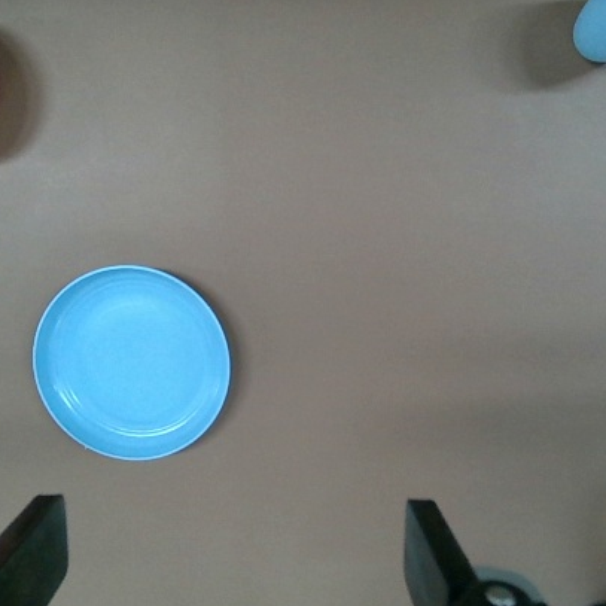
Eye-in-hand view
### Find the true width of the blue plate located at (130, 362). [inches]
7.9 inches

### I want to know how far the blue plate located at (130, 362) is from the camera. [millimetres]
589 millimetres

